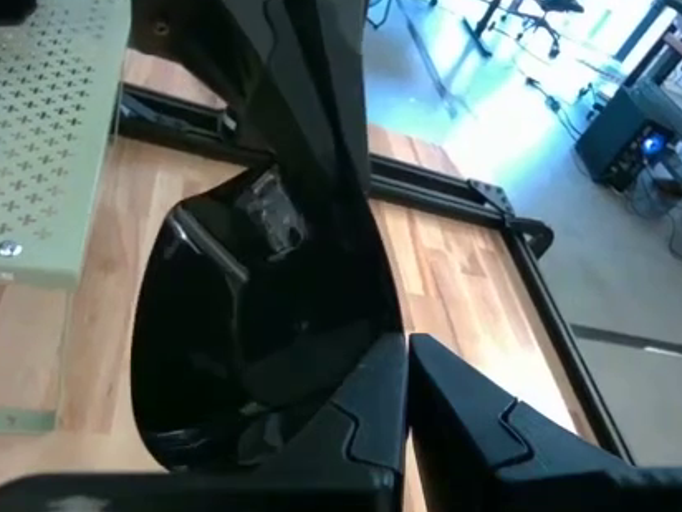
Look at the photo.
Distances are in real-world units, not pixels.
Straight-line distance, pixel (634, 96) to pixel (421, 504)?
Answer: It comes to 362.8 cm.
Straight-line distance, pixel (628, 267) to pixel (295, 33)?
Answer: It comes to 301.9 cm.
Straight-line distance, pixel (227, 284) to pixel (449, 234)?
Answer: It comes to 56.3 cm.
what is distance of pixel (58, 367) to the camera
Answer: Roughly 37.4 cm from the viewpoint.
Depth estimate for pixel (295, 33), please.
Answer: 15.2 cm, roughly.
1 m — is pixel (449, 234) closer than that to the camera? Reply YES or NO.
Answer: YES.
